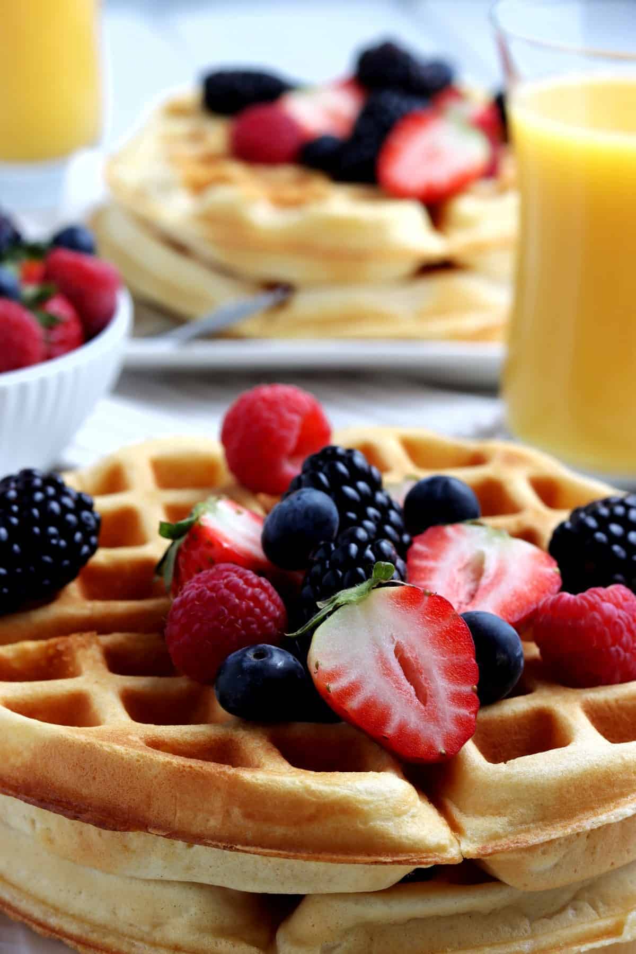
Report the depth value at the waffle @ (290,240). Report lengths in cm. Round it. About 53 centimetres
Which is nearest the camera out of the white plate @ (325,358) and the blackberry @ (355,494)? The blackberry
